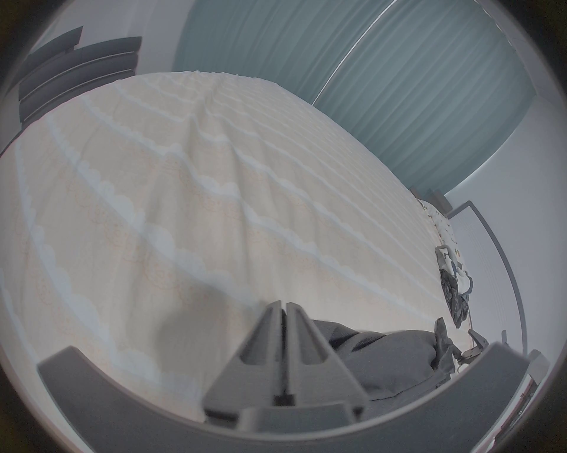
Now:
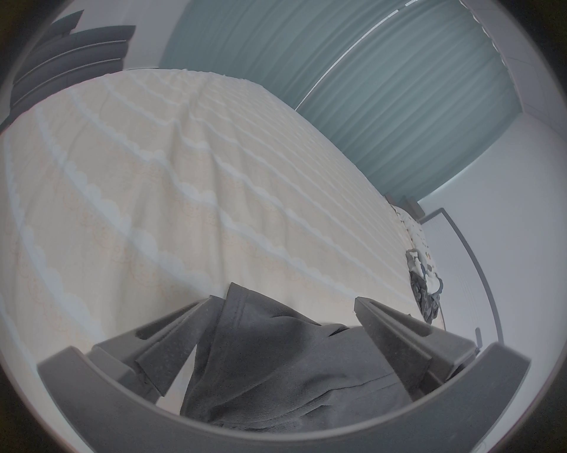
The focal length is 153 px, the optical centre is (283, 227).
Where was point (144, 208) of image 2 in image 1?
[160, 202]
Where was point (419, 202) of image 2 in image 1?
[446, 195]
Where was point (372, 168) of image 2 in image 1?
[395, 160]
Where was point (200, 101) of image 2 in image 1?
[216, 98]
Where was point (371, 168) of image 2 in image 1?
[395, 161]
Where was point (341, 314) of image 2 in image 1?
[377, 319]
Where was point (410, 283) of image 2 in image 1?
[441, 282]
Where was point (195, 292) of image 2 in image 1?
[217, 294]
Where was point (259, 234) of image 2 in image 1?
[287, 229]
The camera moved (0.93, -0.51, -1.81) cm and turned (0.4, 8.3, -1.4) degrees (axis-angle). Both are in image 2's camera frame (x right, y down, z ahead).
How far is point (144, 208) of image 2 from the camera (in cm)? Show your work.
In image 1: (160, 202)
Lens distortion: too large to triangulate
Estimated depth ≈ 10.6 cm
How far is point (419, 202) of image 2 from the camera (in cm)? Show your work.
In image 1: (446, 195)
Lens distortion: too large to triangulate
Estimated depth ≈ 148.6 cm
